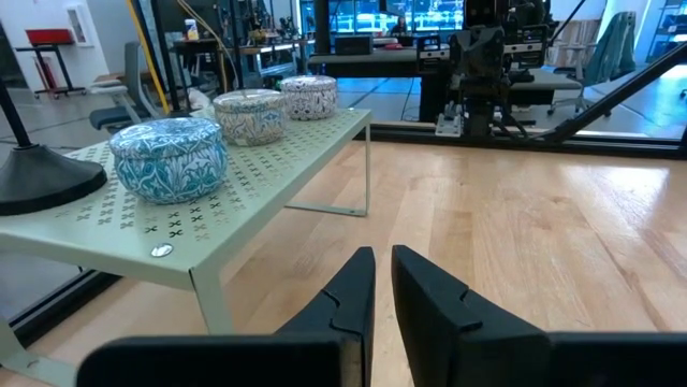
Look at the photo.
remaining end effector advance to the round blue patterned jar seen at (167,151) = 83 millimetres.
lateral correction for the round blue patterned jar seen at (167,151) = Left.
